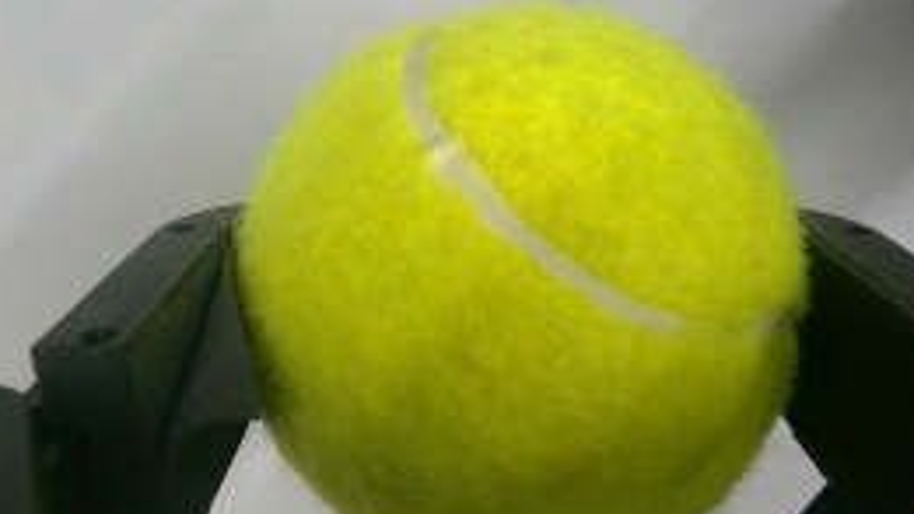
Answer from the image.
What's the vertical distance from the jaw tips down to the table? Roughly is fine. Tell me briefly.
The tips are 83 millimeters up.

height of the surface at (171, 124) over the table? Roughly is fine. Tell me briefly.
It's 0 millimeters up.

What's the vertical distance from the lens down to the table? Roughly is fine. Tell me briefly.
It's 187 millimeters up.

